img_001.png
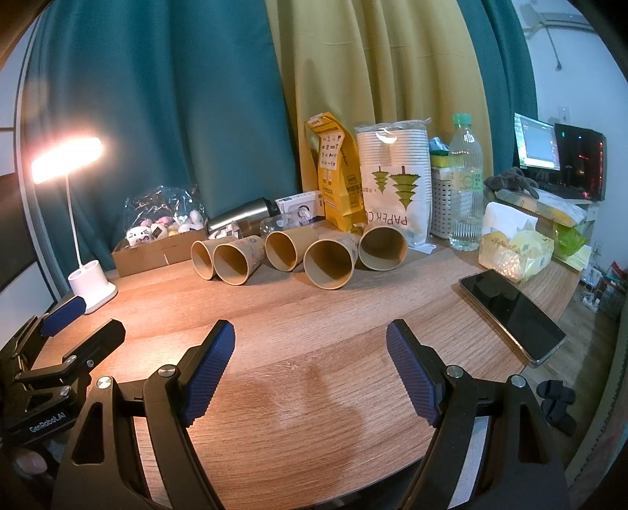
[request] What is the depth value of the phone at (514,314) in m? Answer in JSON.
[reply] {"result_m": 0.20}
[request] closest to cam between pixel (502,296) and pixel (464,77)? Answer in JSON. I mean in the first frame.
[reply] {"result": "pixel (502,296)"}
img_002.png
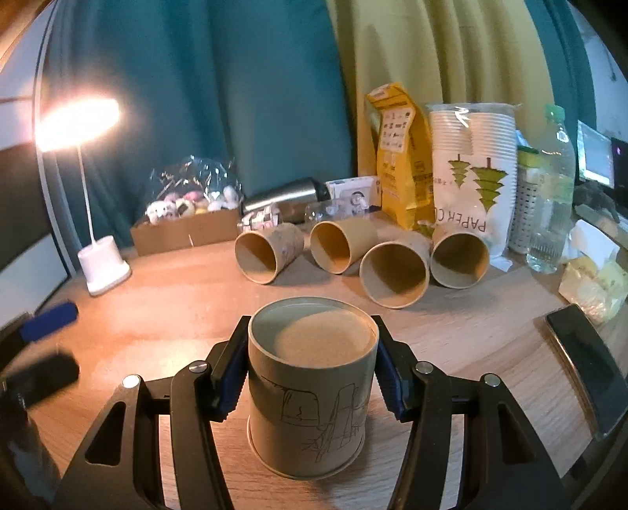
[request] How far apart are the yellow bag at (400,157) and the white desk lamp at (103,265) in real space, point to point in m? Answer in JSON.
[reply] {"result_m": 0.57}
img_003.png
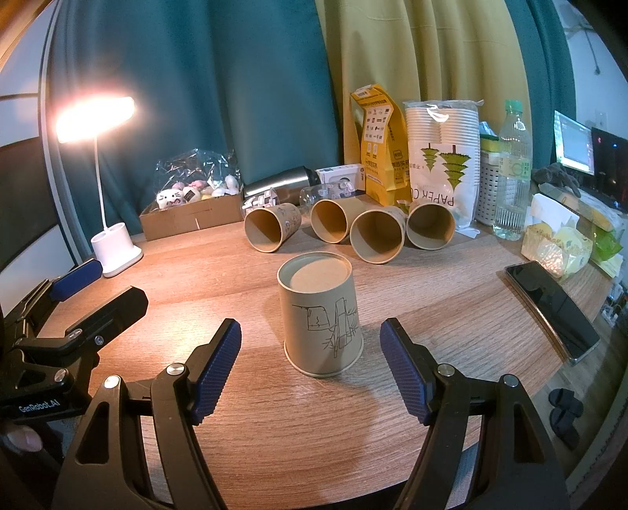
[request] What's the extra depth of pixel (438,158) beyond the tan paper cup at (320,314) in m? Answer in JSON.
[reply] {"result_m": 0.18}
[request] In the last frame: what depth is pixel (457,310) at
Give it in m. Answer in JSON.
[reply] {"result_m": 0.22}
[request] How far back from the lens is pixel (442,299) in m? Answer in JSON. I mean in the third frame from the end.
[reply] {"result_m": 0.27}
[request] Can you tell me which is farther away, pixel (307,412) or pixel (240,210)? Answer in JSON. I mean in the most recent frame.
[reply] {"result": "pixel (240,210)"}
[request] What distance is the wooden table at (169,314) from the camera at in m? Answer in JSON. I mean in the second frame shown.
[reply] {"result_m": 0.27}
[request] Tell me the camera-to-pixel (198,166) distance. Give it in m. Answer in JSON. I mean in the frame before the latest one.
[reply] {"result_m": 0.46}
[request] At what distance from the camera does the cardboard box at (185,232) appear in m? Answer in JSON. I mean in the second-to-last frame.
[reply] {"result_m": 0.43}
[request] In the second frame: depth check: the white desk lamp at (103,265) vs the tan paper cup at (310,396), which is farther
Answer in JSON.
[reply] {"result": "white desk lamp"}
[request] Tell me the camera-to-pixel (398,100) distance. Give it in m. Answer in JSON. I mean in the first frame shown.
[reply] {"result_m": 0.56}
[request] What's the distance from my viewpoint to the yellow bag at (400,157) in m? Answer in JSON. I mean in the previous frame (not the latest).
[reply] {"result_m": 0.36}
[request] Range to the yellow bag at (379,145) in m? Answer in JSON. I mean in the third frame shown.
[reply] {"result_m": 0.44}
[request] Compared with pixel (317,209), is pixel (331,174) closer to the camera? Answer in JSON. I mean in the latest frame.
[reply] {"result": false}
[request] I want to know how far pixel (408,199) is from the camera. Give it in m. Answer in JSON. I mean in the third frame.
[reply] {"result_m": 0.47}
